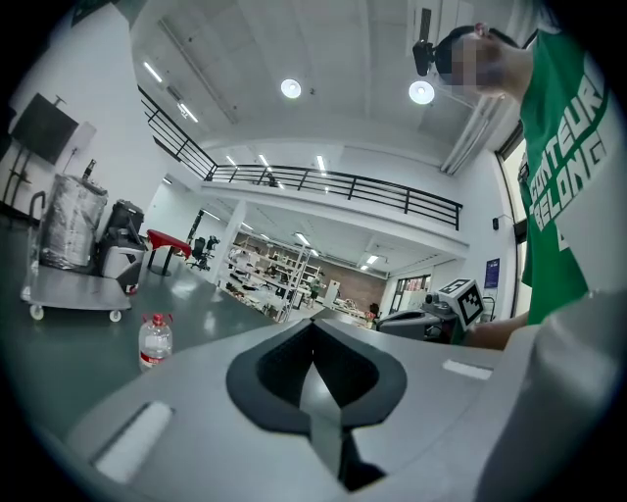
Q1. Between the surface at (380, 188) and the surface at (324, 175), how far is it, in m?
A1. I'd say 1.50 m.

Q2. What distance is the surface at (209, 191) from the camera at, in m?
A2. Its depth is about 4.16 m.

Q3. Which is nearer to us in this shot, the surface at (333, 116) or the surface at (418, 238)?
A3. The nearer one is the surface at (418, 238).

